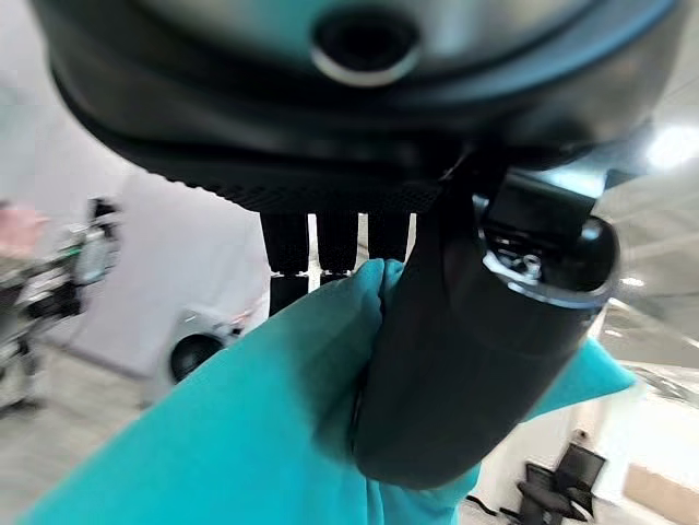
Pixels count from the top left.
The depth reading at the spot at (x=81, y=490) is 2.9 inches.
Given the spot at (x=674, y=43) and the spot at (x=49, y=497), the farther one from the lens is the spot at (x=49, y=497).
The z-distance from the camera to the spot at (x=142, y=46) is 1.8 inches.
